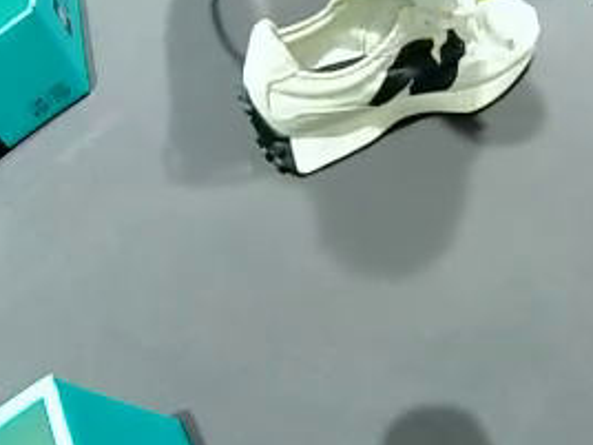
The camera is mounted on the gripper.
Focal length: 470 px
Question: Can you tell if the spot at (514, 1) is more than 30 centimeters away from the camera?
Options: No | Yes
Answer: Yes

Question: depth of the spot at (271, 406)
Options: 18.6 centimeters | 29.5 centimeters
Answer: 29.5 centimeters

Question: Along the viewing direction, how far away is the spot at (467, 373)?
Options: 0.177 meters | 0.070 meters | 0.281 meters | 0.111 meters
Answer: 0.281 meters

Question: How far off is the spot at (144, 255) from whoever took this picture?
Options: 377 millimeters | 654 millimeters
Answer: 377 millimeters

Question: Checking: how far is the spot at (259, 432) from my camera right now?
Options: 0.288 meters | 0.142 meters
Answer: 0.288 meters

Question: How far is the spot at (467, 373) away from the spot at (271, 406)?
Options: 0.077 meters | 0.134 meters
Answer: 0.134 meters

